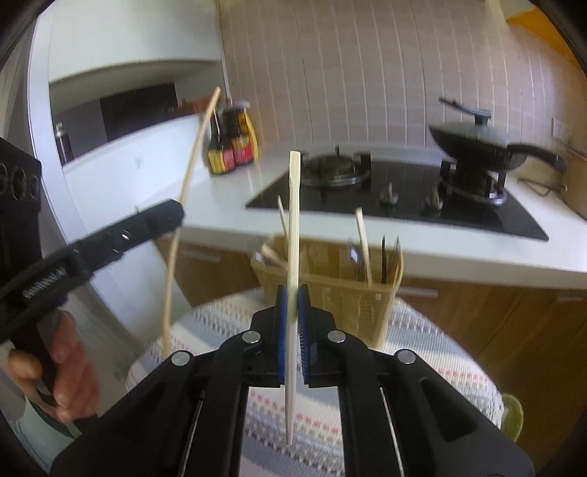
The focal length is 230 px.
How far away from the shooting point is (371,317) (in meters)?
0.25

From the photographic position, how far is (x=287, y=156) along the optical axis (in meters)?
0.90

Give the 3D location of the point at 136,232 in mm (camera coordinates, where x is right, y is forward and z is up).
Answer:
(-85, 101, 4)

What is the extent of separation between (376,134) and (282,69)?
45.8 cm

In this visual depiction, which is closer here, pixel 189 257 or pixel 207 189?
pixel 189 257

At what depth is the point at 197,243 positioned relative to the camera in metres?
0.51

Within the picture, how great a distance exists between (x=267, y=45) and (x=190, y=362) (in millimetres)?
1021

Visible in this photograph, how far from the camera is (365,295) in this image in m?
0.23

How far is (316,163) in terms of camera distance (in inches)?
24.12

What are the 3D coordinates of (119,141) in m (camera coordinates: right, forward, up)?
(-0.486, 0.450, 0.272)

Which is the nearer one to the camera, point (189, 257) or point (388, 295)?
point (388, 295)

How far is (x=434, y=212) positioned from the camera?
15.10 inches

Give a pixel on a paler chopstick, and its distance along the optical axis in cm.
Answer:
(294, 235), 13.3 cm

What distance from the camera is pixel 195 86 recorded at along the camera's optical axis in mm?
831

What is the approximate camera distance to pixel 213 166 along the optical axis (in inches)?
30.55

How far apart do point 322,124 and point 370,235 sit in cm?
62.6

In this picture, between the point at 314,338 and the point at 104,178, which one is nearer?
the point at 314,338

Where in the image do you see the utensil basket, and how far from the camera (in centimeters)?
(330, 290), 24.7 centimeters

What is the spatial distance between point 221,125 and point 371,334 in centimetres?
81.0

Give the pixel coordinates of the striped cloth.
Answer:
(422, 352)
